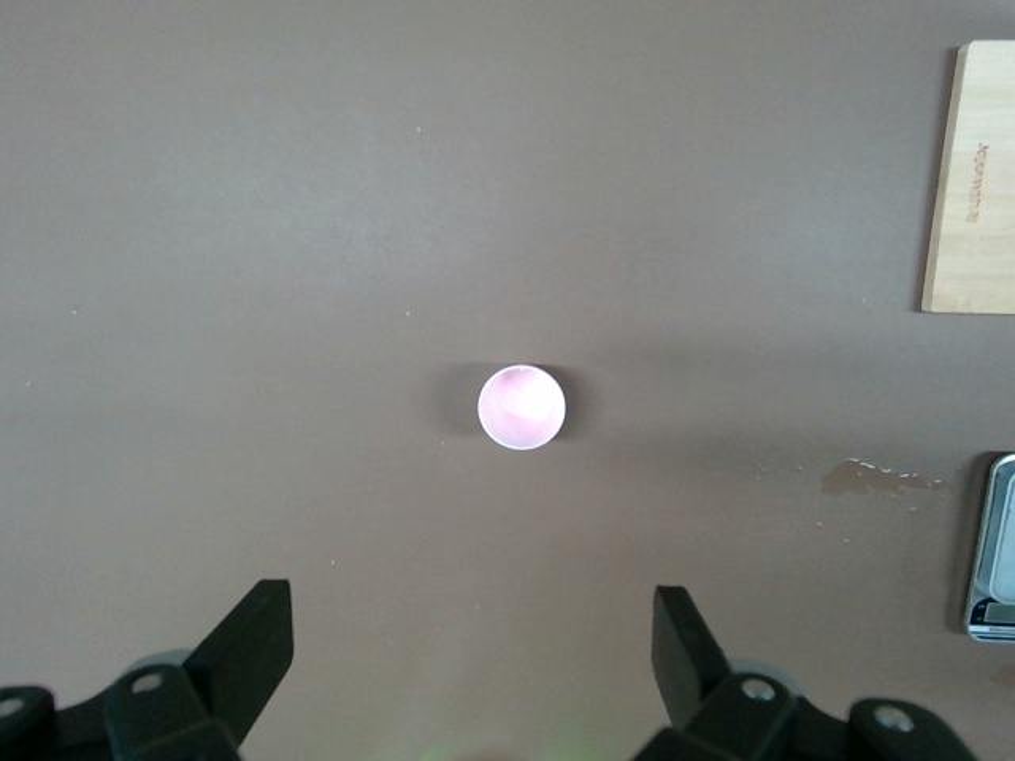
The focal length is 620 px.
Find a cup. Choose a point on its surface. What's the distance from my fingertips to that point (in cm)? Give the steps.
Where the fingertips would meet: at (473, 619), depth ≈ 16.4 cm
Cup: at (522, 408), depth ≈ 62.8 cm
Forward = object depth − fingertip depth = 62.8 − 16.4 = 46.4 cm
Right of the fingertips ≈ 2.1 cm
Down from the fingertips ≈ -4.1 cm
Distance = √(forward² + right² + down²) = √(46.4² + 2.1² + (-4.1)²) = 46.6 cm
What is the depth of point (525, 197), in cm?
59.4
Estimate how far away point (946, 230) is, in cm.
57.9
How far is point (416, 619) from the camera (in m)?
0.680
